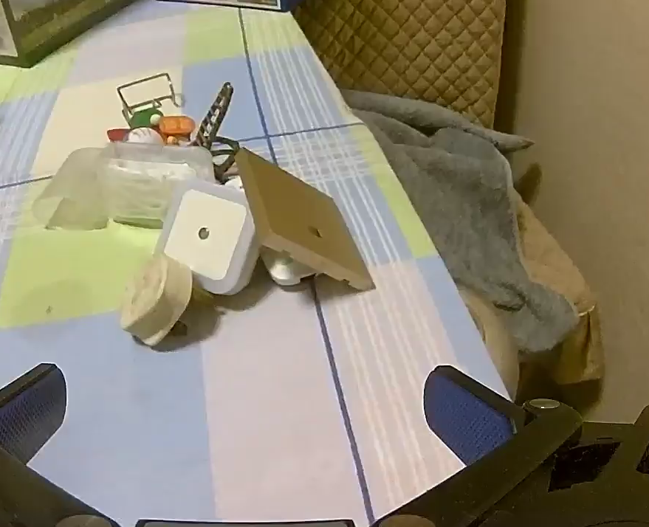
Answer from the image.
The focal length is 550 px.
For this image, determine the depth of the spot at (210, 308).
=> about 347mm
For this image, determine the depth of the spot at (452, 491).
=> about 68mm
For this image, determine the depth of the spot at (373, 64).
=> about 873mm
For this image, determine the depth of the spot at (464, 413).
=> about 111mm
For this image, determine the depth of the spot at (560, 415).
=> about 87mm
